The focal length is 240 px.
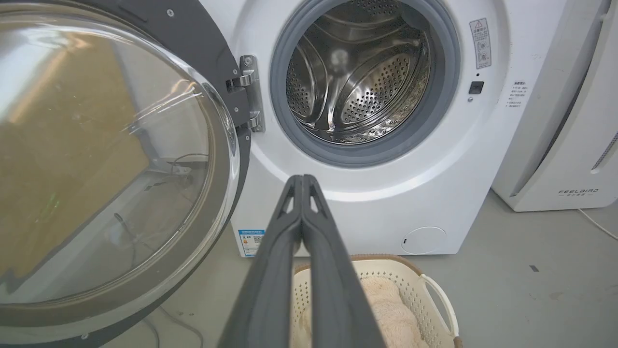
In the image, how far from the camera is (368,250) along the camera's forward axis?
2.082 feet

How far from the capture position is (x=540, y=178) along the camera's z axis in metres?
0.695

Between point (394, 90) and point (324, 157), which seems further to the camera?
point (394, 90)

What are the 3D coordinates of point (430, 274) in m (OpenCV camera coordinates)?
(0.339, 0.286, 0.628)

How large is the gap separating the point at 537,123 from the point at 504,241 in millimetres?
374

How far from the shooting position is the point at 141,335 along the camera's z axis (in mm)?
534

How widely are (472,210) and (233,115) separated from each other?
575mm

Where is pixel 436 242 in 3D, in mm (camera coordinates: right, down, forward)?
(347, 196, 617)

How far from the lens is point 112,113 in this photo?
22.9cm

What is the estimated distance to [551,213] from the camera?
2.556 ft

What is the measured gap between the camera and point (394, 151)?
49.4 cm

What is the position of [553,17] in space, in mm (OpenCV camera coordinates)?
(387, -236, 336)

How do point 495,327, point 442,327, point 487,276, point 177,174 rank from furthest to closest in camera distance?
1. point 487,276
2. point 495,327
3. point 442,327
4. point 177,174

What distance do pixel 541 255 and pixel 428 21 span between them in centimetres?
75.2

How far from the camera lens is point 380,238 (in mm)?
610

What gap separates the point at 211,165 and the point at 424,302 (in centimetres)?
46.4

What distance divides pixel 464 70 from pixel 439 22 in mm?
99

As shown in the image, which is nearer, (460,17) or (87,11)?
(87,11)

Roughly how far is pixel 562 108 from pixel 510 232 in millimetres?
393

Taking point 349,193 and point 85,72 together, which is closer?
point 85,72

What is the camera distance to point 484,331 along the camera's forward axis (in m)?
0.502

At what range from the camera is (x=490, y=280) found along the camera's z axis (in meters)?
0.603

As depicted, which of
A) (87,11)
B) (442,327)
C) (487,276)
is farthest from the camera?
(487,276)
